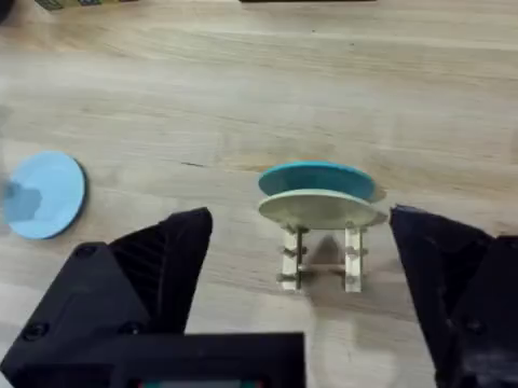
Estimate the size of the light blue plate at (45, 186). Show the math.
Physical span ≈ 11.6 cm
Edges: (44, 152), (44, 238)
Span in the image = 238 - 152 = 86 px
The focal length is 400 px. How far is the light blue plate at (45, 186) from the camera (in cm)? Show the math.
Depth = focal length · physical span / span in the image = 400 · 11.6 / 86 = 54.0 cm
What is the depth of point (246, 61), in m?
0.506
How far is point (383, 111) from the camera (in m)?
0.461
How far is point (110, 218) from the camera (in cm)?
49.0
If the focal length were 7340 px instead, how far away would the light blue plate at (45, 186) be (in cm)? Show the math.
Depth = focal length · physical span / span in the image = 7340 · 11.6 / 86 = 990.0 cm
